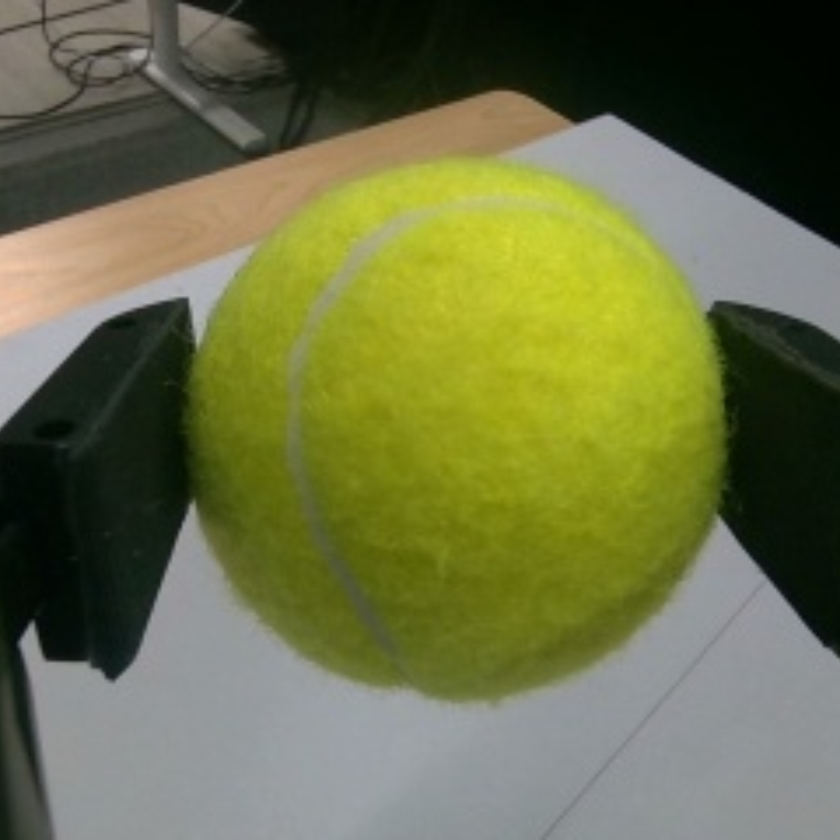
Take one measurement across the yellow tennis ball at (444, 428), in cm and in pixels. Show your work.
Physical size ≈ 6.6 cm
Opposite edges: (190, 428), (722, 428)
Size in the image = 722 - 190 = 532 px
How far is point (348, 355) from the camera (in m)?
0.08
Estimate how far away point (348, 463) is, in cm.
8.2
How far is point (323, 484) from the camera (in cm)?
8.4
